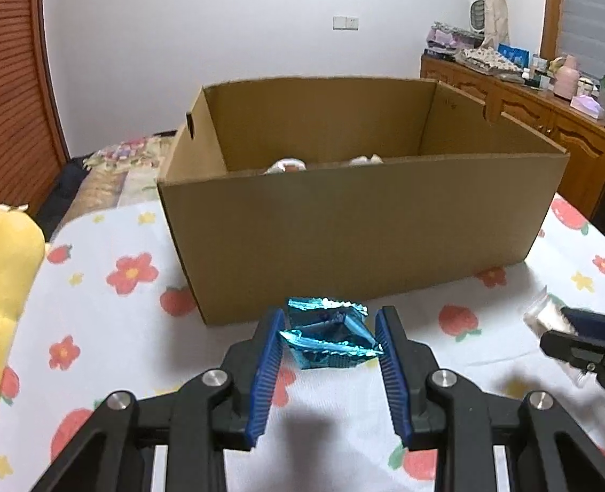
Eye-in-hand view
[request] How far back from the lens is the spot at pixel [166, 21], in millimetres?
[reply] 1443 mm.
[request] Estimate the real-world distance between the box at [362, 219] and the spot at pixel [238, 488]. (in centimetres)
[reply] 17.4 cm.
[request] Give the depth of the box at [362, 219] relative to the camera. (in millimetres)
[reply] 192 mm.
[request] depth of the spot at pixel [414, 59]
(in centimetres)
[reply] 193.3 cm.
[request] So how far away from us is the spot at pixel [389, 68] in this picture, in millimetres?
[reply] 1955 mm.
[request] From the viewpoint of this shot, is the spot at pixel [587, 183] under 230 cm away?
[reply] Yes.
